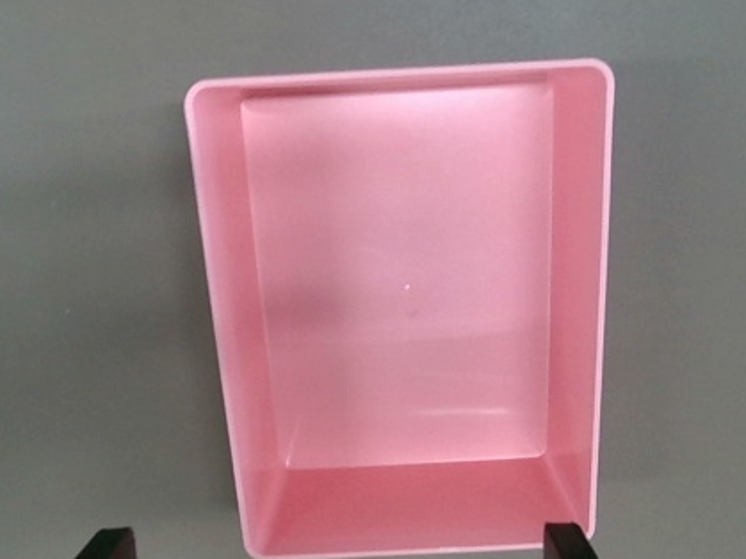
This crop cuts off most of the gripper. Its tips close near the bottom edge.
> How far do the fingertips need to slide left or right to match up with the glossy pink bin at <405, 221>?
right 0.027 metres
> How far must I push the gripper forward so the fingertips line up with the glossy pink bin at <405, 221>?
0.351 metres
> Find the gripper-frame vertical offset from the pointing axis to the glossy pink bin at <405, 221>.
up 0.067 metres
